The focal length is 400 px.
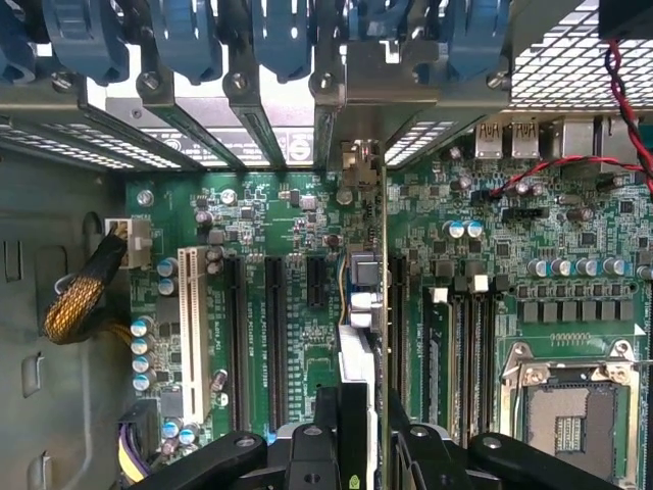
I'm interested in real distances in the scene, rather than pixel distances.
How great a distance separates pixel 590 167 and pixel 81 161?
0.22 meters

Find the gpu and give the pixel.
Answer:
[359, 307]

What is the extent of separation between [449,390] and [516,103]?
0.469 ft

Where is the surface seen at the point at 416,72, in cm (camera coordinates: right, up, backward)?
(2.1, 4.2, -9.4)

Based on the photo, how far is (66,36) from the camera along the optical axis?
3.12 inches

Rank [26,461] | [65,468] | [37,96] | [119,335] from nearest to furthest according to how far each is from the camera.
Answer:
[37,96] < [26,461] < [65,468] < [119,335]

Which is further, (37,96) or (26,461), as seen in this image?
(26,461)

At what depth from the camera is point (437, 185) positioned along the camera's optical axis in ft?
0.68

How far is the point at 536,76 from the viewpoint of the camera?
0.13 m

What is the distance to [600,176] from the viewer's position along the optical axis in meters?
0.19

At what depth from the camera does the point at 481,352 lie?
0.21m

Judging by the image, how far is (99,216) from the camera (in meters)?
0.19

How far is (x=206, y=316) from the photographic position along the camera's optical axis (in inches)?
8.07

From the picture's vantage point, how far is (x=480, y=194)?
20.1 centimetres

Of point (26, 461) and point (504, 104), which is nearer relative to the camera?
point (504, 104)

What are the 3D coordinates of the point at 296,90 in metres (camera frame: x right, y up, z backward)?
(-0.007, 0.038, -0.095)

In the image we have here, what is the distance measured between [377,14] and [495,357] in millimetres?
185

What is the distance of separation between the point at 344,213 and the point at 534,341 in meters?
0.12
